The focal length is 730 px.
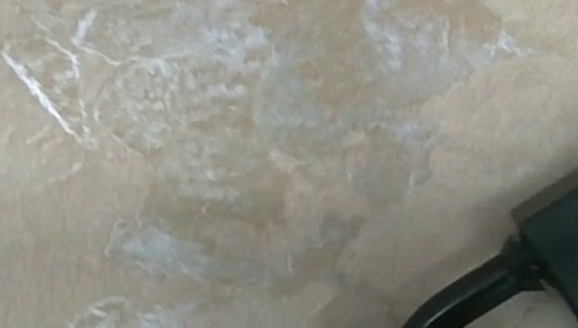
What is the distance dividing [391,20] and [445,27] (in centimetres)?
1.1

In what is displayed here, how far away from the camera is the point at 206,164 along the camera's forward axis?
152mm

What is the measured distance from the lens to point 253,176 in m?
0.151

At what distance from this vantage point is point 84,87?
0.508 feet

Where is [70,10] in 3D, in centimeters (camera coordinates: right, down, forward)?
(-4.2, -3.0, 15.5)

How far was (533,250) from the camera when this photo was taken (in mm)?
124

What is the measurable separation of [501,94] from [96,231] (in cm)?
8.7

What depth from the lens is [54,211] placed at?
6.17 inches

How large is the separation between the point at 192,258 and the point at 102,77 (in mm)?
40

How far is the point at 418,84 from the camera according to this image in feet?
0.479

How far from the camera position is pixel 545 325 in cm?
14.4

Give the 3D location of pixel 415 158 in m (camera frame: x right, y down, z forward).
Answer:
(0.026, -0.001, 0.146)

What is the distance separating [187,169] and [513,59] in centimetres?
6.9

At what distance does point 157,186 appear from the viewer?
0.154m

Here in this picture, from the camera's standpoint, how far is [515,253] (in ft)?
0.429

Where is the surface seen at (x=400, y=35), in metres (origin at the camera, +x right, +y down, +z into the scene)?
(0.022, -0.025, 0.146)

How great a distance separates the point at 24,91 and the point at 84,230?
0.030m

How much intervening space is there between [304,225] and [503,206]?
41 millimetres
